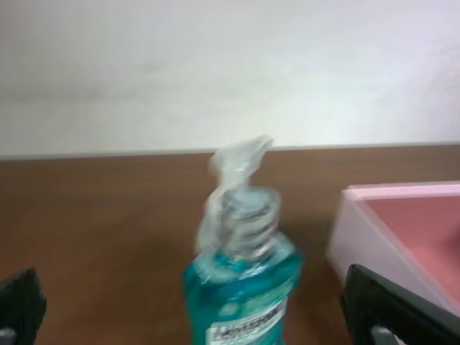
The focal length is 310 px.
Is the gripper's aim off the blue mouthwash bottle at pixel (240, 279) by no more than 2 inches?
Nope
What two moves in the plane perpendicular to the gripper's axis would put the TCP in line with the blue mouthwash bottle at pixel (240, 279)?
Right 1.0 inches / down 2.2 inches
